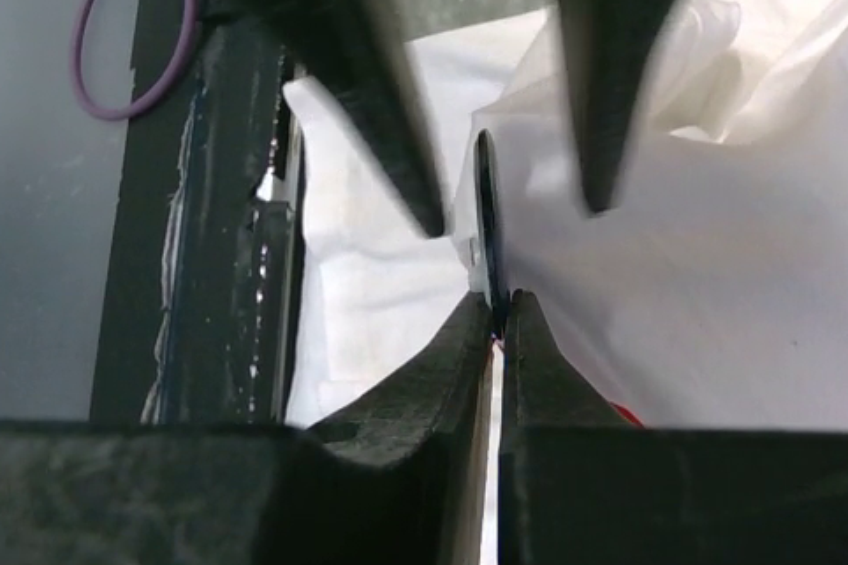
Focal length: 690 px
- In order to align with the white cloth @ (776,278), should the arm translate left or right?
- Right
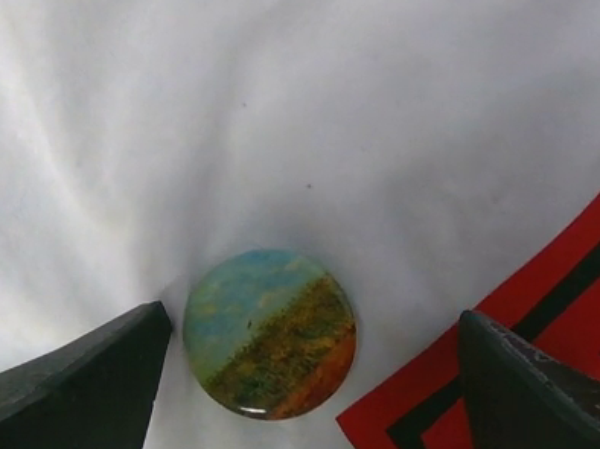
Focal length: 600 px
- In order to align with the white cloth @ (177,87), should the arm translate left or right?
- Left
